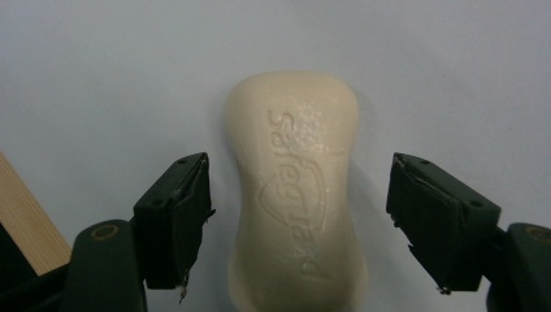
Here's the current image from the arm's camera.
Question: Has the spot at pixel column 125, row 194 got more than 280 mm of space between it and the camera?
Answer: No

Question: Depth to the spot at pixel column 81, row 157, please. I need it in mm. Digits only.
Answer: 127

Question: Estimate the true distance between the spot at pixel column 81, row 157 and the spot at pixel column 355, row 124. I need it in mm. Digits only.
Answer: 120

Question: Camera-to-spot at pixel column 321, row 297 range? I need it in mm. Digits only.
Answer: 92

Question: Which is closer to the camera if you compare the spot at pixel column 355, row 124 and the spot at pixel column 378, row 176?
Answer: spot at pixel column 355, row 124

